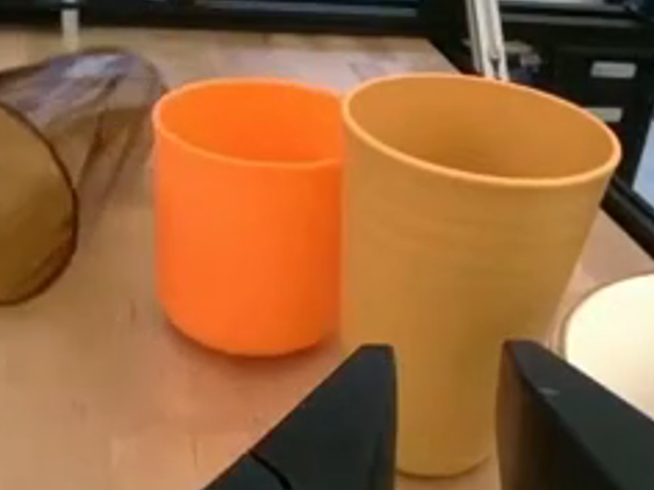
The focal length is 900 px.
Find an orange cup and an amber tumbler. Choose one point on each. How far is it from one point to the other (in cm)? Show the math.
Orange cup: pixel (245, 128), depth ≈ 37.6 cm
Amber tumbler: pixel (1, 153), depth ≈ 35.6 cm
Difference across the image ≈ 9.5 cm
Depth difference = 37.6 - 35.6 = 2.0 cm
Total distance = sqrt(difference across the image^2 + depth difference^2) = sqrt(9.5^2 + 2.0^2) = 9.7 cm
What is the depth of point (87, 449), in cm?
29.8
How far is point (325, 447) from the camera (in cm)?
7.5
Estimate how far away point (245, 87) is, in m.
0.369
